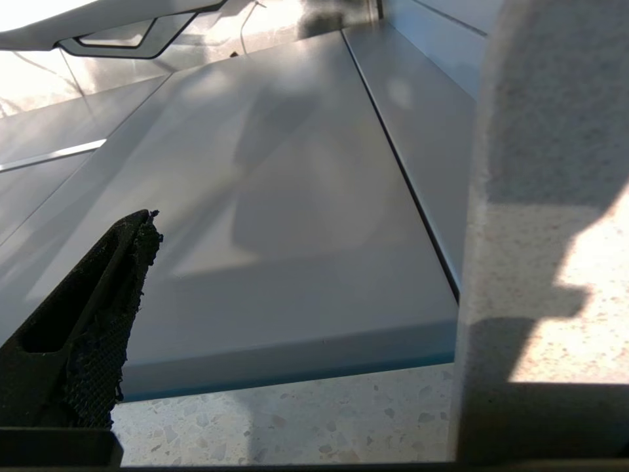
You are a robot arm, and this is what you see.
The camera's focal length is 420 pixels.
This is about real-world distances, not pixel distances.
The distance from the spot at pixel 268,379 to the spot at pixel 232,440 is 67 millimetres.
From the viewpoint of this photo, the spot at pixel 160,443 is 123 millimetres away.
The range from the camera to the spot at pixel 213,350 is 186 millimetres.
